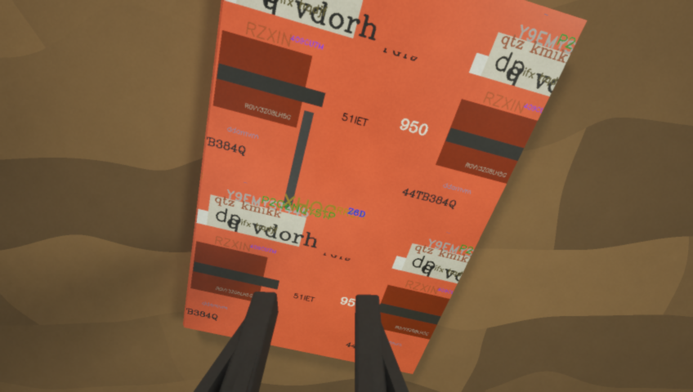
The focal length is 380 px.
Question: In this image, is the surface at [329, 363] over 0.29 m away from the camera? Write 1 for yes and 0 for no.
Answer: 0

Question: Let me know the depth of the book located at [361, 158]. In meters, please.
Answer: 0.153 m

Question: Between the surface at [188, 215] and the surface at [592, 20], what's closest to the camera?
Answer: the surface at [592, 20]

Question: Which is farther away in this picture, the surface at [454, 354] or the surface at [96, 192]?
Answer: the surface at [454, 354]

